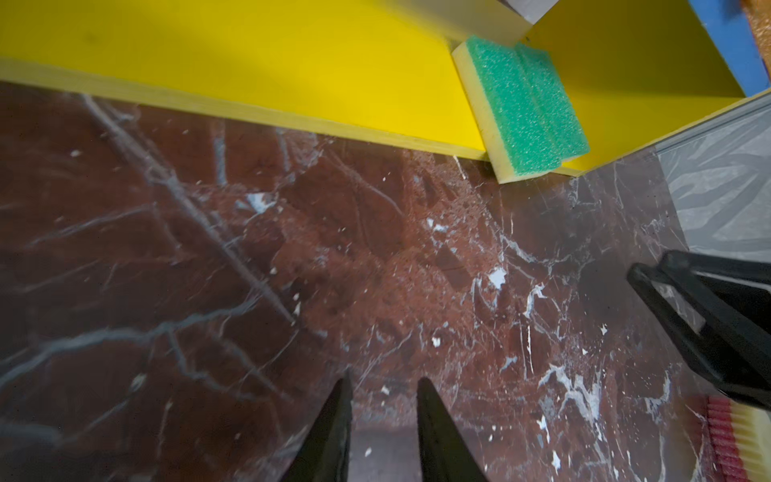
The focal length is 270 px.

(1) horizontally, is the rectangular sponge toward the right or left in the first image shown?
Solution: Right
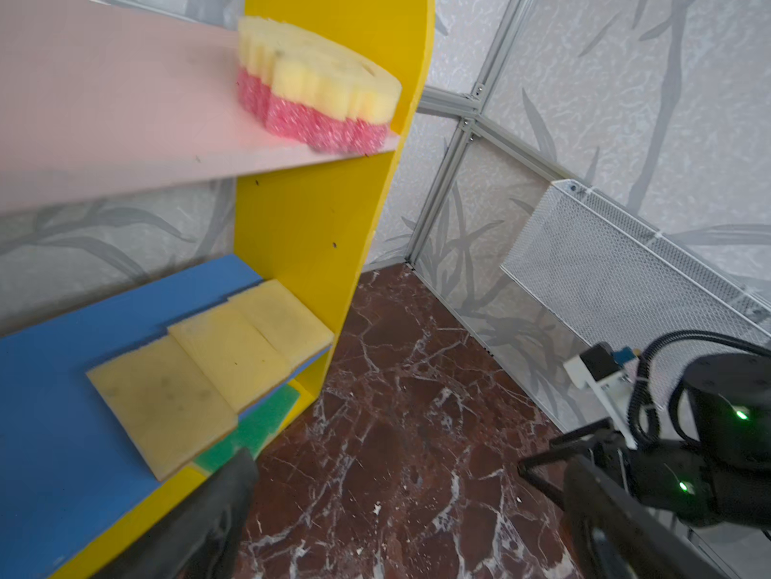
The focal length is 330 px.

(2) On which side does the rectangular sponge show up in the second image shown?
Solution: Left
